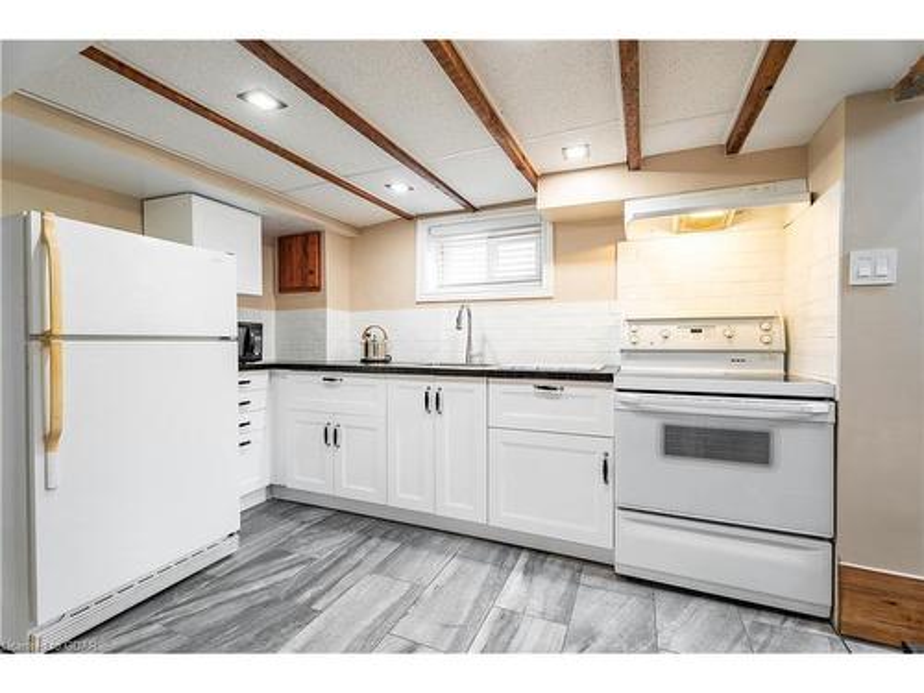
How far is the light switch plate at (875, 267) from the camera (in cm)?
149.5
